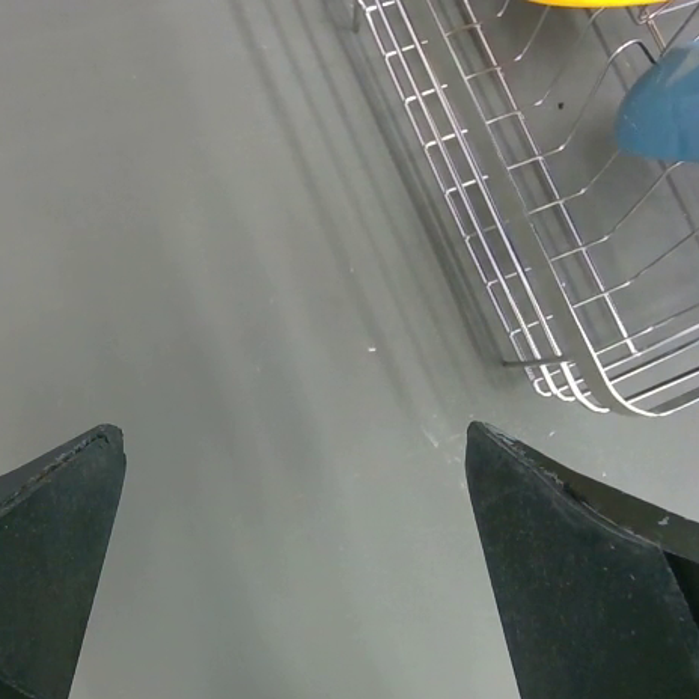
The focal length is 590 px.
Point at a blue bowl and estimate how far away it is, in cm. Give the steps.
Location: (693, 109)
Edges: (689, 44), (689, 160)
Apparent size = 160 - 44 = 116 px
Actual size ≈ 5.6 cm
Distance from the camera = focal length · actual size / apparent size = 590 · 5.6 / 116 = 28.5 cm
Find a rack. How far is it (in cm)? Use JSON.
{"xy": [616, 262], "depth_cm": 37.0}
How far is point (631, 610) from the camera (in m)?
0.075
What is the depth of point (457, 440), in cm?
34.5
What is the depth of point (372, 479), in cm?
33.7
